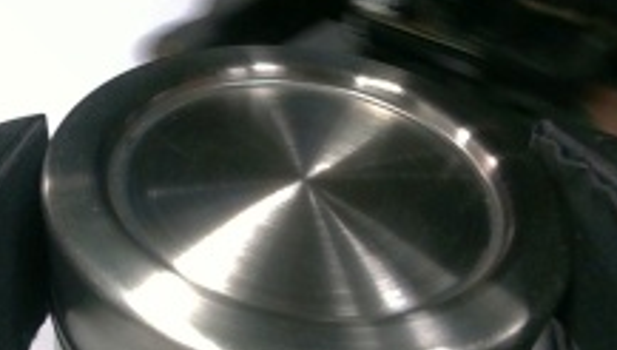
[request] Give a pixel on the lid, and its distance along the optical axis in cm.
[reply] (308, 206), 8.3 cm
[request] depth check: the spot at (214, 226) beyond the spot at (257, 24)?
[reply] No.
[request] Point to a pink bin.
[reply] I can't answer that: there isn't a pink bin in the photo.
